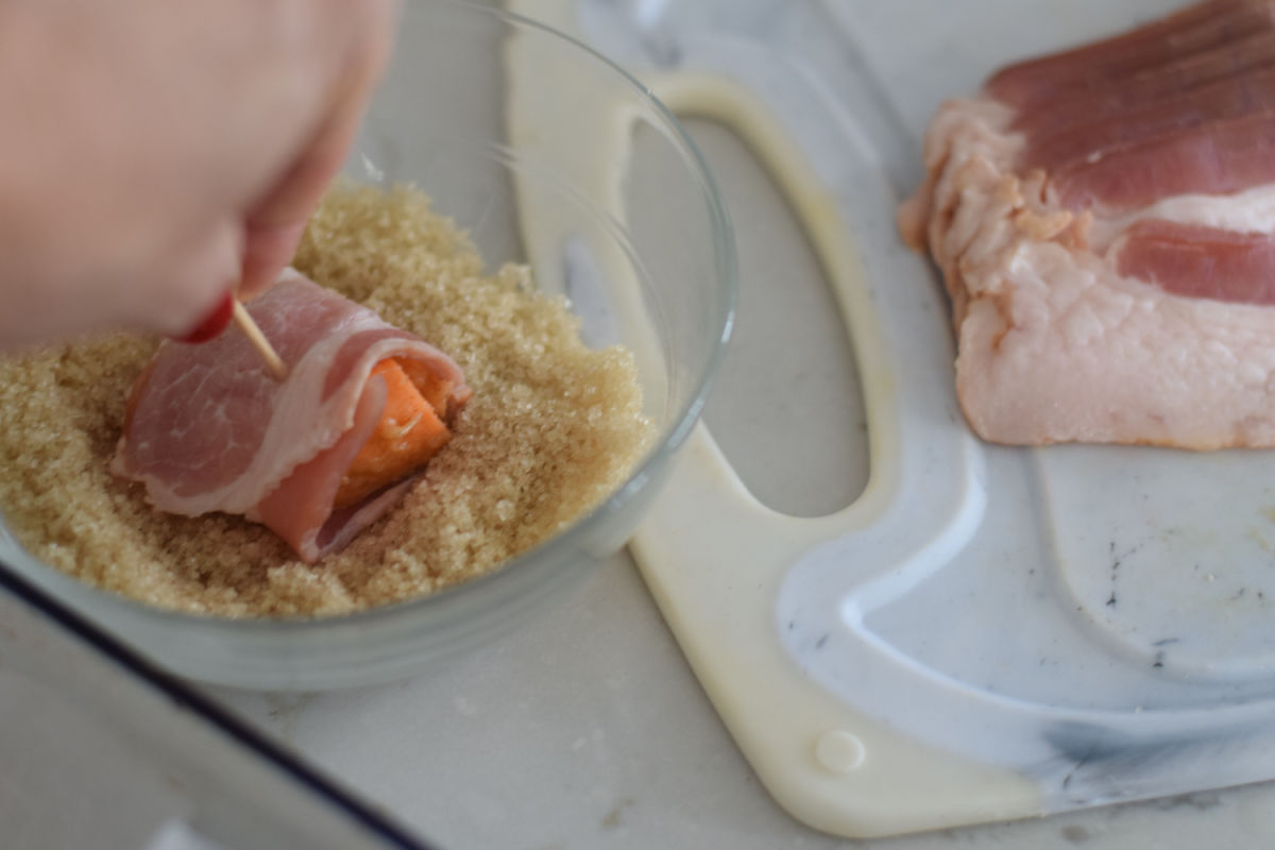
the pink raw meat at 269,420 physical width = 4.7 centimetres
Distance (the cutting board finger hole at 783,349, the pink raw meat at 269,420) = 11.6 centimetres
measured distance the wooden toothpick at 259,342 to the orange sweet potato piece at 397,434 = 2.9 centimetres
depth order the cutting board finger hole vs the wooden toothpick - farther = the cutting board finger hole
